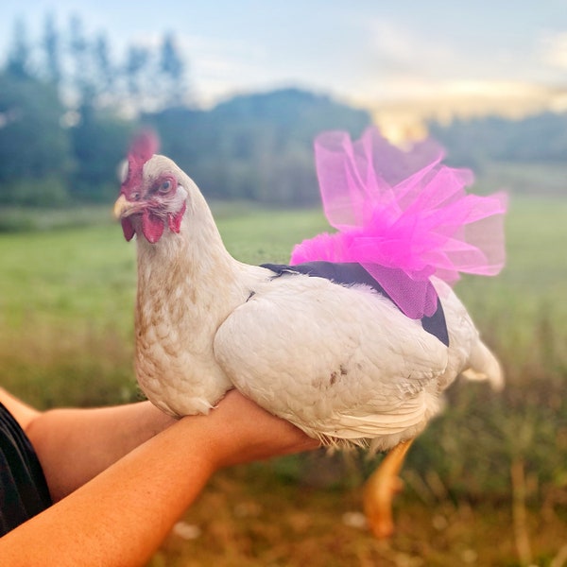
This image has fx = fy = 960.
- Tell me: the chicken @ (287,329) or the point at (11,464), which is nearer the camera? Format: JSON
- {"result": "chicken @ (287,329)"}
- At what distance from the camera does the pink tulle tutu @ (403,216) appear? (Unit: centimeters) Format: JSON
- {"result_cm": 84.0}
- How far from the camera would you say the black strap @ (360,277) is? (Unit: centimeters) Format: JSON
- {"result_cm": 84.3}
